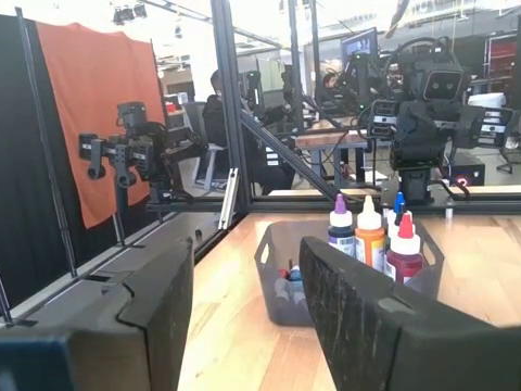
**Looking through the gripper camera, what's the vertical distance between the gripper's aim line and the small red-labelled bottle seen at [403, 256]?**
Down: 12.3 cm

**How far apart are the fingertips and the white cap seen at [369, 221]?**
Approx. 35.2 cm

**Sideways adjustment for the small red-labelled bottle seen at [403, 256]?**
Right: 17.2 cm

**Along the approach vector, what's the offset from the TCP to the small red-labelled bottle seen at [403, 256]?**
Approx. 20.7 cm

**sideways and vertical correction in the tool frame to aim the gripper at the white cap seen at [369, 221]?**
Right: 16.8 cm, down: 12.0 cm

